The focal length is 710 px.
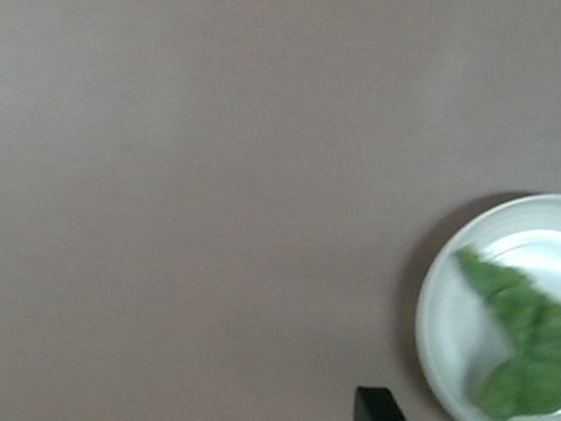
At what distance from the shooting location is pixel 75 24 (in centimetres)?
54.1

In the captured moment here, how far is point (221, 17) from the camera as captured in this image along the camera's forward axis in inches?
21.72

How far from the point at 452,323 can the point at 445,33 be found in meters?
0.228

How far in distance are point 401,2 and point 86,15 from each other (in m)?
0.252

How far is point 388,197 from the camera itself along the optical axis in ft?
1.887

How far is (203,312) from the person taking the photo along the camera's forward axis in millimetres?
567

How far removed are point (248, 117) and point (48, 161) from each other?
16.4cm

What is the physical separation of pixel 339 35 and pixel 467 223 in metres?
0.180

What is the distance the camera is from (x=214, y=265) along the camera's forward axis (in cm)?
56.5

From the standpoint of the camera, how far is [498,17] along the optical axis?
0.574 metres

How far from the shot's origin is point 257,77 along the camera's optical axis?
0.558 m

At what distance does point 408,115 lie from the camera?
1.877ft

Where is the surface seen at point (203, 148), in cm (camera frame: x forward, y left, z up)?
(55.8, 6.2, 5.0)

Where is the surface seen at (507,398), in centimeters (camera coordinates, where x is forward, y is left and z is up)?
(57.0, -16.9, -14.0)

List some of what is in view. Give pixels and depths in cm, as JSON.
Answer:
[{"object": "lettuce", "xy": [529, 338], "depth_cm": 57.1}]
